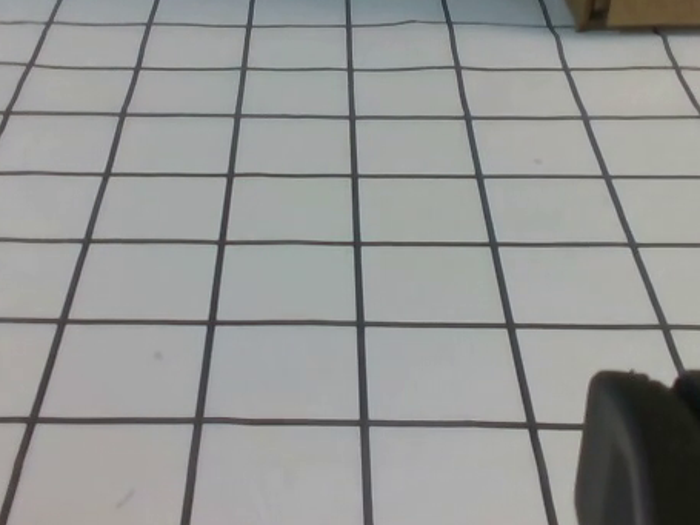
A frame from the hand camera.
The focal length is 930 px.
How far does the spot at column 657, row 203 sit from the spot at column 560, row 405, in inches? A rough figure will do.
roughly 4 inches
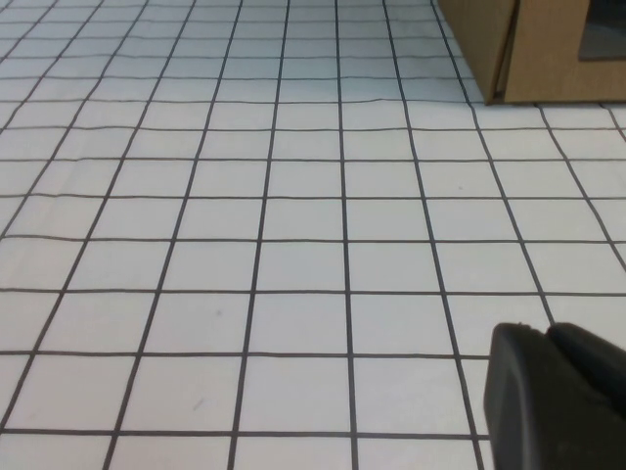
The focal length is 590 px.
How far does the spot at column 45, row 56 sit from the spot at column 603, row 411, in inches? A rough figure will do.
roughly 21 inches
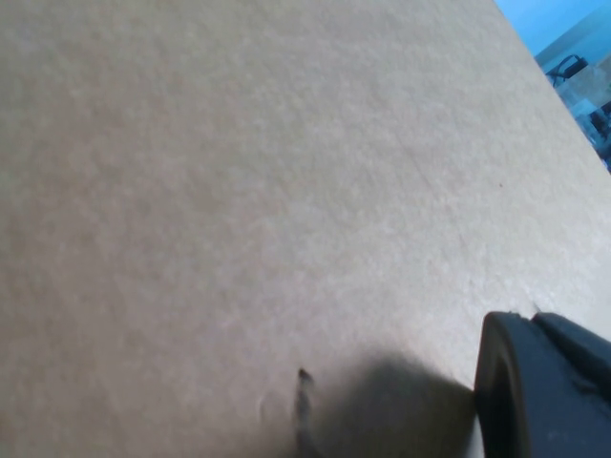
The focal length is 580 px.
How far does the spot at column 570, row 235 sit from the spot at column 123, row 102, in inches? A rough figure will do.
roughly 6 inches
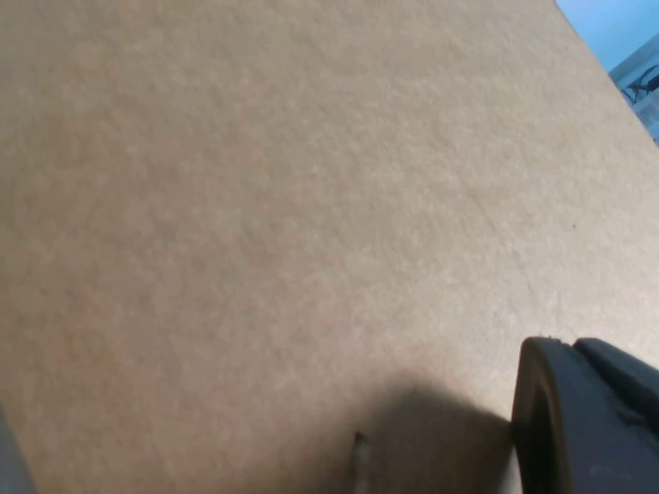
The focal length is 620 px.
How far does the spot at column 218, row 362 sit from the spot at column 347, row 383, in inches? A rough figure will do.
roughly 1 inch
